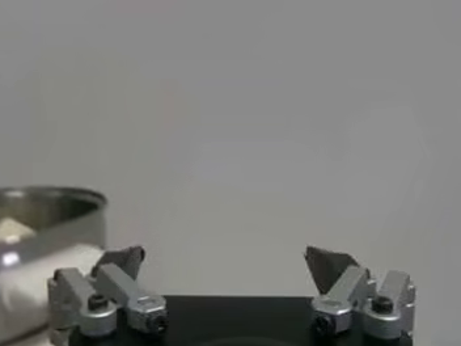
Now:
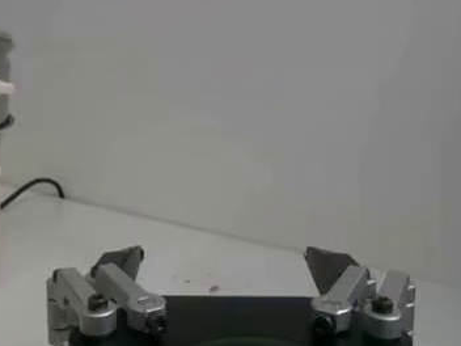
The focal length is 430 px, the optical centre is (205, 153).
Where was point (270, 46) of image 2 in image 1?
[336, 138]
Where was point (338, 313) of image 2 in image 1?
on the gripper
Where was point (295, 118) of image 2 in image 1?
[374, 204]
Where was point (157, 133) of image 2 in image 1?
[238, 232]
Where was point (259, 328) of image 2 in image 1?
on the gripper
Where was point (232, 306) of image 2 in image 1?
on the gripper
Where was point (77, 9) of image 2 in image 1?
[146, 127]
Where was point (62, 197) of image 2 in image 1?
hidden
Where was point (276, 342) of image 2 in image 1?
on the gripper
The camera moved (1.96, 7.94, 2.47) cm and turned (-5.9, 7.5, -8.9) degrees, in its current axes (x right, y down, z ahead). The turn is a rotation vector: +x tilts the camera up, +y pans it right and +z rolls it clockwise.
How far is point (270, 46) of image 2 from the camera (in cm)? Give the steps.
In image 1: (336, 138)
Lens distortion: small
With the camera's turn undone = (336, 138) rotated by (5.9, -7.5, 8.9) degrees = (281, 110)
Shift in y = 110 − 46 = 64 px
Pixels from centre = 110 − 153 = -43 px
Depth = (focal length × move down − pixels from centre × move ahead) ÷ shift = (430 × 7.94 − (-43) × 2.47) ÷ 64 = (3414.2 − (-106.21)) ÷ 64 = 3520.41 ÷ 64 = 55.0 cm
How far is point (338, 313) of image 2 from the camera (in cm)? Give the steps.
In image 1: it moves with the camera, so can't triangulate
Estimated depth ≈ 14.8 cm
